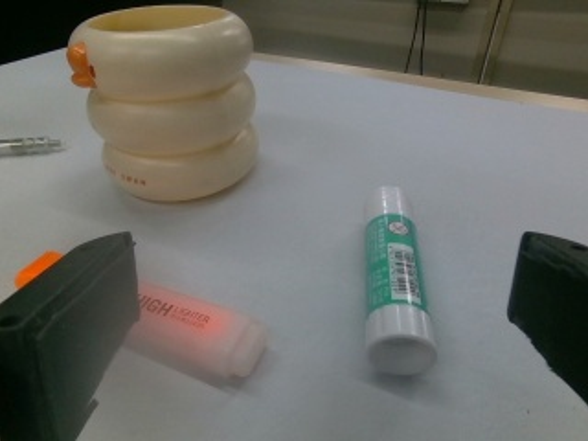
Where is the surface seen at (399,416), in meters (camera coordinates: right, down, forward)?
(0.037, 0.069, 0.141)

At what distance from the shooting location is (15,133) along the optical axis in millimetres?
334

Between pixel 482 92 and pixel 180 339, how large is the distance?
44.0cm

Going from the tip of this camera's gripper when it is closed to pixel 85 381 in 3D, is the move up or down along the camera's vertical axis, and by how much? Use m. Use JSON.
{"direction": "down", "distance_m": 0.022}

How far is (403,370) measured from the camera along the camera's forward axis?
5.79 inches

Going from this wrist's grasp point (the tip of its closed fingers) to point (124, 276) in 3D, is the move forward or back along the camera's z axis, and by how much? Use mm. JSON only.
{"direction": "back", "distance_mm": 30}

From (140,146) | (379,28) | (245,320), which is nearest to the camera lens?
(245,320)

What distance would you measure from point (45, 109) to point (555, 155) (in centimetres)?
44.1

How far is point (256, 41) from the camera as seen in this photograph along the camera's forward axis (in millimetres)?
1639

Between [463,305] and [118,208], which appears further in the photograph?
[118,208]

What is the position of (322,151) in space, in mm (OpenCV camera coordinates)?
(21, -51, 299)

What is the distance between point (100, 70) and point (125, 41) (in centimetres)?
1.9

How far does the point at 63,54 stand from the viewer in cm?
53.8

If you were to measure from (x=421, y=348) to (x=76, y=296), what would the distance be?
0.115 metres

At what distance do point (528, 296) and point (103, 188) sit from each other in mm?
252

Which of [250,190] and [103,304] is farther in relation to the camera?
[250,190]

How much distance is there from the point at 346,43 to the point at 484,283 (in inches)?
57.95

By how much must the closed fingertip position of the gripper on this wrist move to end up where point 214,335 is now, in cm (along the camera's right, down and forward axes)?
(-3.7, 3.7, 3.8)

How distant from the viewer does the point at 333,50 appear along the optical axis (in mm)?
1521

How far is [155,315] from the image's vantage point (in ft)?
0.524

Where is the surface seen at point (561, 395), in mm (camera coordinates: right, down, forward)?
(97, 64, 146)

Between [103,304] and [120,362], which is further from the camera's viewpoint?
[120,362]

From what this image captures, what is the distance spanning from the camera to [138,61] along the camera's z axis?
19.0 centimetres

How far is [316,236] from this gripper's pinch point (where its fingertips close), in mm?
108

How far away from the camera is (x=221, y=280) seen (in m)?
0.194

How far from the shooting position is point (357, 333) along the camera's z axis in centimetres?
16.9

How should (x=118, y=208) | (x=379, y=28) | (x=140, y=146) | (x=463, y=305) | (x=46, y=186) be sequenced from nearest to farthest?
1. (x=463, y=305)
2. (x=140, y=146)
3. (x=118, y=208)
4. (x=46, y=186)
5. (x=379, y=28)
